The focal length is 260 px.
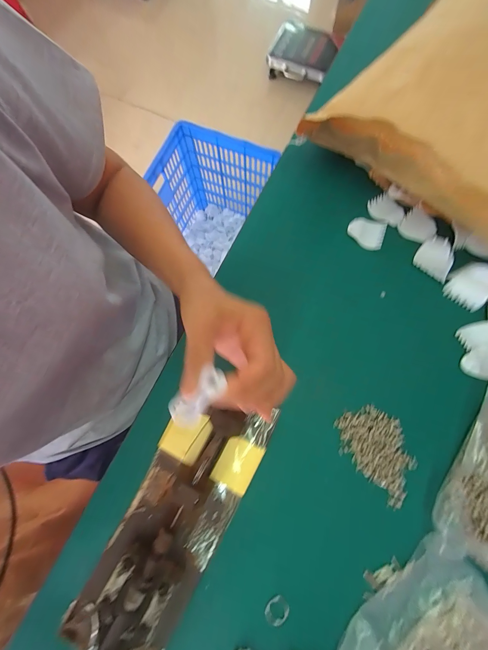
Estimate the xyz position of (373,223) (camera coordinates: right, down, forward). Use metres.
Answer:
(0.175, -0.137, 0.356)

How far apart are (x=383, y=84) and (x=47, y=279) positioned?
420mm

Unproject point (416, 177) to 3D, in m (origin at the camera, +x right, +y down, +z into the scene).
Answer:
(0.197, -0.169, 0.301)

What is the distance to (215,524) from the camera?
0.893 feet

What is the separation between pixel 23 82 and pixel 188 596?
0.477m

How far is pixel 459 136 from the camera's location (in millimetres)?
292

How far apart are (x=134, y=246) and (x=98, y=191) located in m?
0.084

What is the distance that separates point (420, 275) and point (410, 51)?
26.4 cm

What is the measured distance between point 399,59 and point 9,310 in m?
0.483

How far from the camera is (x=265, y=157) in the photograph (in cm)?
80.0

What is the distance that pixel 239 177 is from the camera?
36.30 inches

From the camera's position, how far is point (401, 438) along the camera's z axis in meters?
0.294

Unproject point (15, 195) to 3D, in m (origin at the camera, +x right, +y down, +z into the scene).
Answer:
(-0.151, -0.086, 0.175)

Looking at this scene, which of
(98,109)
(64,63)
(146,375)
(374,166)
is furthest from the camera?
(146,375)

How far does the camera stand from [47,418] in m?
0.241

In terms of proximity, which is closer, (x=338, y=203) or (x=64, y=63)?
(x=64, y=63)

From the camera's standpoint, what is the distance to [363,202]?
1.175 ft

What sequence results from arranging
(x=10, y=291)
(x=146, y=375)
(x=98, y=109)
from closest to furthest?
(x=10, y=291) → (x=98, y=109) → (x=146, y=375)

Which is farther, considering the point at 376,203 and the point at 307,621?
the point at 376,203

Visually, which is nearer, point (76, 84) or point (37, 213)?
point (37, 213)

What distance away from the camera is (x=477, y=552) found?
0.854ft

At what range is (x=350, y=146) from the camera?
1.076ft

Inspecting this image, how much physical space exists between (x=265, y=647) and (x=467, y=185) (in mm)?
506
